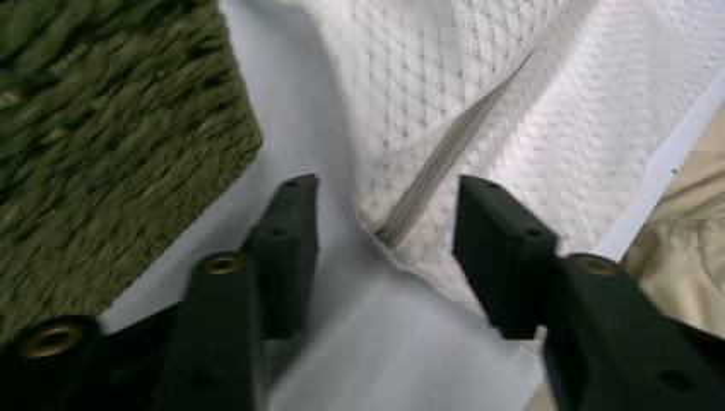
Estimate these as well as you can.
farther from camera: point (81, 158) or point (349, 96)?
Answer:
point (349, 96)
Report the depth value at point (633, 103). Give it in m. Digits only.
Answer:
0.169
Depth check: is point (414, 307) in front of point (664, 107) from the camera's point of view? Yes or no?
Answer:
yes
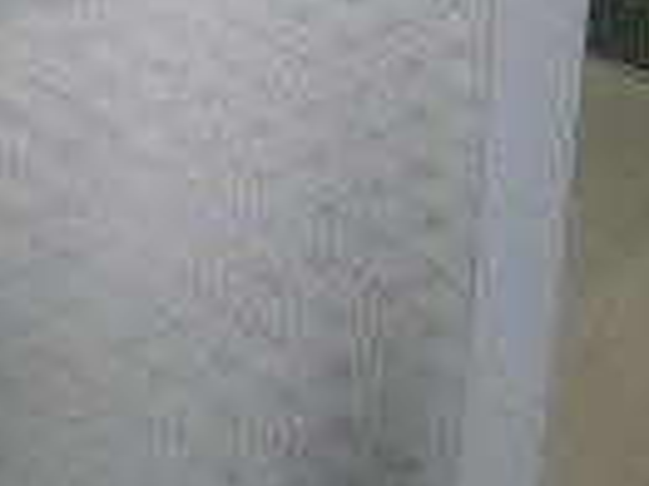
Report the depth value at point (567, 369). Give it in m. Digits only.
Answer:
0.221
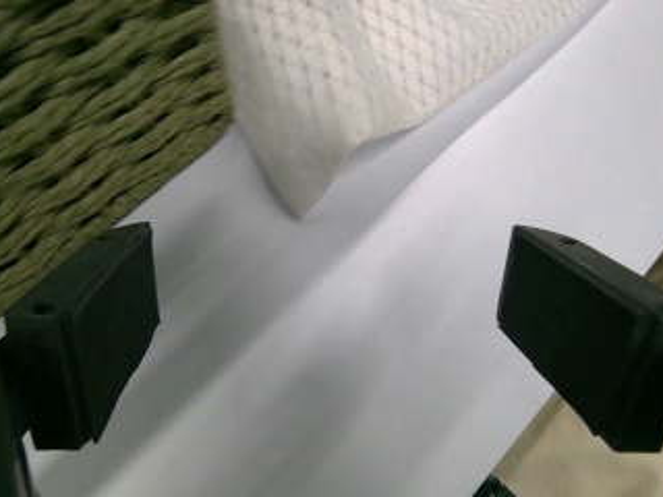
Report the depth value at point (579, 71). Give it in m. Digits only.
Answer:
0.190
